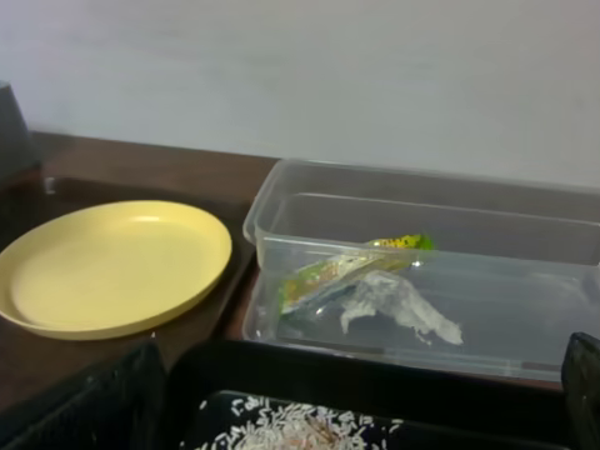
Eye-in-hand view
How far is the plate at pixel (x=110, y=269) from the end effector fingertips? Tell me briefly. Around 340 mm, I'd say.
